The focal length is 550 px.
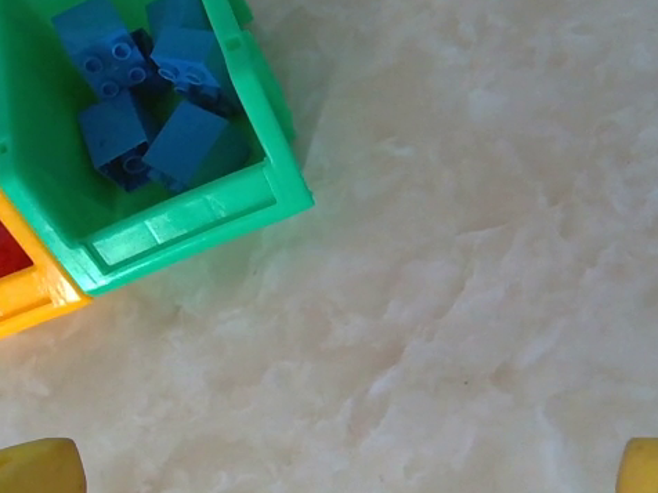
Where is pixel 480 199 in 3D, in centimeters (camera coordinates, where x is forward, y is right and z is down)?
(26.3, 7.4, -2.3)

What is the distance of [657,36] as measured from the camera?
26.4 cm

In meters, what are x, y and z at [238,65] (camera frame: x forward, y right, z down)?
(0.226, -0.037, -0.074)

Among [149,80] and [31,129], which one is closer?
[31,129]

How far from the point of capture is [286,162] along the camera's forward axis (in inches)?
9.51

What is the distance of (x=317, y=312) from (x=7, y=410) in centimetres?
18.2

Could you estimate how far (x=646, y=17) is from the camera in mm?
268

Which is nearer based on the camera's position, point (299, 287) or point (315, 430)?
point (315, 430)

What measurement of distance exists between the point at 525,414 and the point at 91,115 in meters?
0.263

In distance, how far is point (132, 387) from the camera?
282 millimetres

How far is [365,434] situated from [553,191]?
0.471ft

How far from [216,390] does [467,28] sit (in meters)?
0.232

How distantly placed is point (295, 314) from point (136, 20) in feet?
0.685

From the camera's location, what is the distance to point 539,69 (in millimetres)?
275

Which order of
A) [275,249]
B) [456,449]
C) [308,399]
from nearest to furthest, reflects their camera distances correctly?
[456,449]
[308,399]
[275,249]

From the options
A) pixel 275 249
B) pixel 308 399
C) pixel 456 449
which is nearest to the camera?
pixel 456 449

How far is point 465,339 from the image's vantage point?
0.244m

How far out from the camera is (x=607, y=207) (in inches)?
9.64

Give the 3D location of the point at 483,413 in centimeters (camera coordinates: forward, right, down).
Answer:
(23.2, 6.7, 7.3)

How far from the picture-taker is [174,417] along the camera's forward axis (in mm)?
270

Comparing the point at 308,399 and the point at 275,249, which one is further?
the point at 275,249

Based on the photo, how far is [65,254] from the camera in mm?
252

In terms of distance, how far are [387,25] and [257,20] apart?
3.24 inches
